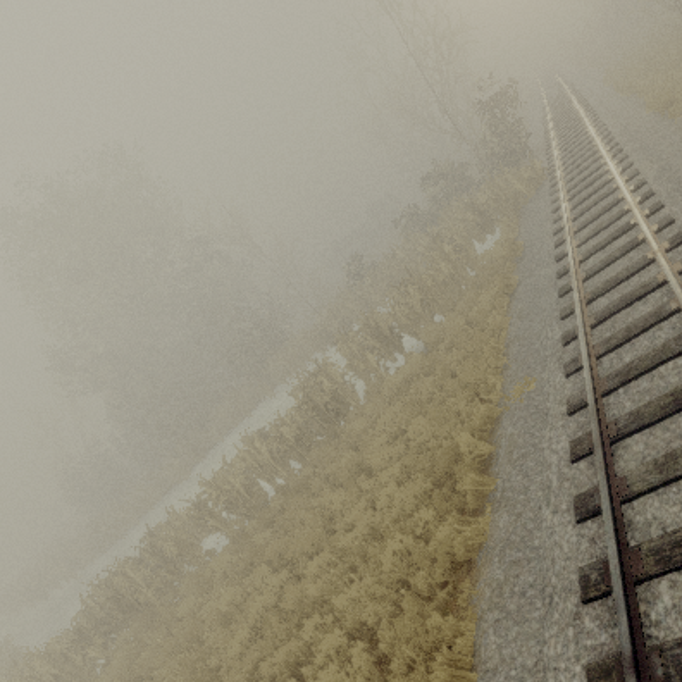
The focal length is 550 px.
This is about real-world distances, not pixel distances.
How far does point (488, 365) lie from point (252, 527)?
8.22 m

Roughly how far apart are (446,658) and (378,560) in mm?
3183

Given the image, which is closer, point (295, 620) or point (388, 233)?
point (295, 620)

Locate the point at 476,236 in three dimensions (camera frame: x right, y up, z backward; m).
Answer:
(5.79, 4.32, -23.07)

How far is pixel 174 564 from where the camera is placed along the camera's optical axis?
746 inches

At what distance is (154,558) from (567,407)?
1585 centimetres

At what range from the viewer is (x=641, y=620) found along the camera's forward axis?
13.8 feet

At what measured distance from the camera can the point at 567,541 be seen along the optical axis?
5.58 meters

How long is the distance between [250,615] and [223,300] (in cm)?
2901

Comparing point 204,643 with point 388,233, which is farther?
point 388,233

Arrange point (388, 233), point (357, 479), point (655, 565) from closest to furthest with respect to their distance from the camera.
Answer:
point (655, 565) → point (357, 479) → point (388, 233)

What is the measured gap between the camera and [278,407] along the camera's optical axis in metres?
30.8

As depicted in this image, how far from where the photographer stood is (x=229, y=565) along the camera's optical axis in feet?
48.3

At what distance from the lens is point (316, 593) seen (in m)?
9.58

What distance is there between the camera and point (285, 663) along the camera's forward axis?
874 cm

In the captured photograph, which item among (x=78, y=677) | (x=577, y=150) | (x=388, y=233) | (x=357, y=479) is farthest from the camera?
(x=388, y=233)

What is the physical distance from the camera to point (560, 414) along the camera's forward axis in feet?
24.9

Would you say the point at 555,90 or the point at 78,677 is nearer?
the point at 78,677

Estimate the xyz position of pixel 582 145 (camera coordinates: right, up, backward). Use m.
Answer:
(8.90, 7.10, -19.73)

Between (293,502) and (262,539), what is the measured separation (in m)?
1.22
